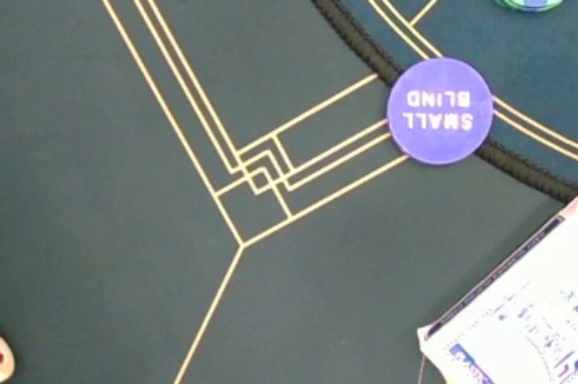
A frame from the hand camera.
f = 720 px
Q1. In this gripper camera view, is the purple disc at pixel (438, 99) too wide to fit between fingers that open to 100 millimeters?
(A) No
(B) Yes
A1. A

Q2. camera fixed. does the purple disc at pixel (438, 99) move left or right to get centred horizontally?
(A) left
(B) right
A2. A

